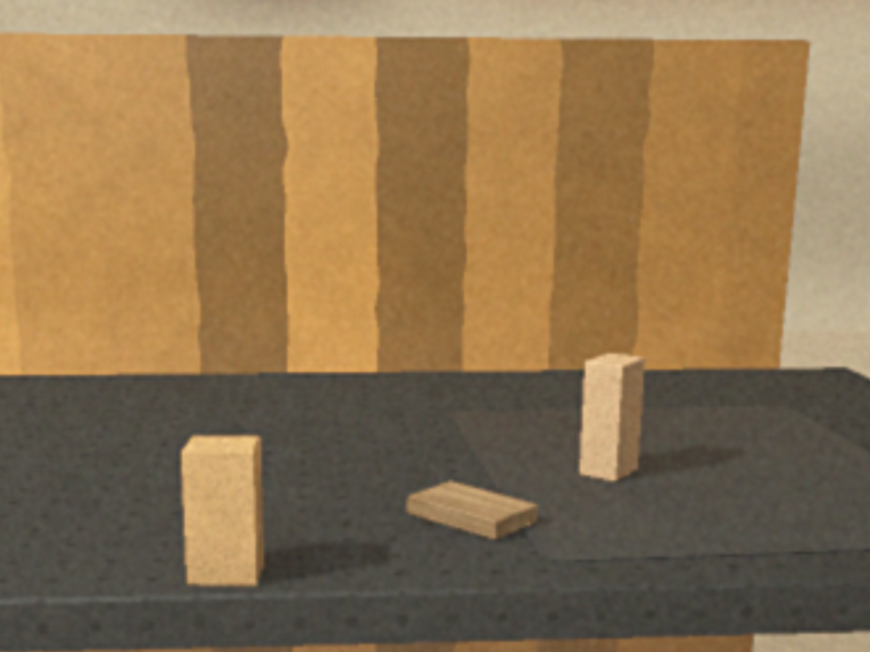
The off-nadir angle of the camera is 80 deg.
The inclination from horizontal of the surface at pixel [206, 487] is 90 deg.
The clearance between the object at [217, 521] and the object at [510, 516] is 4.3 inches.
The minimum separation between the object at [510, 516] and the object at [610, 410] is 3.8 inches.
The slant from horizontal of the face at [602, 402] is 90 deg.
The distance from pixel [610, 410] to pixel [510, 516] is 5.1 inches.
